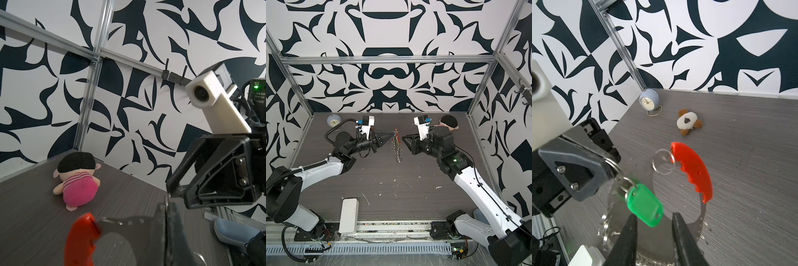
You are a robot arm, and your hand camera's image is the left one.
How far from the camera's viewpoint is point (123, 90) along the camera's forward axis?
2.331 ft

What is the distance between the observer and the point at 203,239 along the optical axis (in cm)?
46.8

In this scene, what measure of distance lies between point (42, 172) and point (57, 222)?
0.209 meters

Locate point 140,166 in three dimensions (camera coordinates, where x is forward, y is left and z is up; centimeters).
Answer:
(75.4, -4.6, -15.4)

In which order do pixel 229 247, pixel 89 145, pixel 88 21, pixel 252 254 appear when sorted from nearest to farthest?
pixel 252 254
pixel 229 247
pixel 88 21
pixel 89 145

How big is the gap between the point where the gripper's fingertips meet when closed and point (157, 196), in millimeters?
561

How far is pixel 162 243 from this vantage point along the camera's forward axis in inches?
2.61

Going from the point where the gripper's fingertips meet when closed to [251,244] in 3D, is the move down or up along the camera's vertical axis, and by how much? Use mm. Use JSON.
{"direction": "down", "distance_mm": 225}

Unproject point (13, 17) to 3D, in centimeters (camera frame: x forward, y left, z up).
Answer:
(41.1, 27.3, 25.4)

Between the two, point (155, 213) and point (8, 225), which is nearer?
point (155, 213)

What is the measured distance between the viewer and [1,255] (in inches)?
14.46

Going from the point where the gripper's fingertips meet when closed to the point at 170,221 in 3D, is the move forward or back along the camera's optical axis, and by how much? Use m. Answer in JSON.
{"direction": "back", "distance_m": 0.020}

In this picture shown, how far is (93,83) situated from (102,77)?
0.048 meters

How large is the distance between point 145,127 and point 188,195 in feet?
1.912

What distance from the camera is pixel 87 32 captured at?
63.6 cm

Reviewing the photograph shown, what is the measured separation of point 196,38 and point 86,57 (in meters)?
0.455

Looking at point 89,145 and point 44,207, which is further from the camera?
point 89,145

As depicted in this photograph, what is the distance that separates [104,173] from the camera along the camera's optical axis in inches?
26.47

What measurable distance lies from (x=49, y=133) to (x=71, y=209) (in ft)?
1.034

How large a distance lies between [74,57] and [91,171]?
41.1 cm

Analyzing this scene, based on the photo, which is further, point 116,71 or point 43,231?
point 116,71

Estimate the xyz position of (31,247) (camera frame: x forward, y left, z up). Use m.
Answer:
(0.387, 0.210, -0.230)

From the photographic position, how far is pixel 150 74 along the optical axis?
0.647m

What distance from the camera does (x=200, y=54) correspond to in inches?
21.87

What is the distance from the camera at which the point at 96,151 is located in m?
0.831

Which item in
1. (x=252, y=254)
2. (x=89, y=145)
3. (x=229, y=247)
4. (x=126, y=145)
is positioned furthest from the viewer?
(x=89, y=145)

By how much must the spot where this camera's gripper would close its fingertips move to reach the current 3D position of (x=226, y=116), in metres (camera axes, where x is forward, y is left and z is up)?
(0.061, -0.090, 0.065)
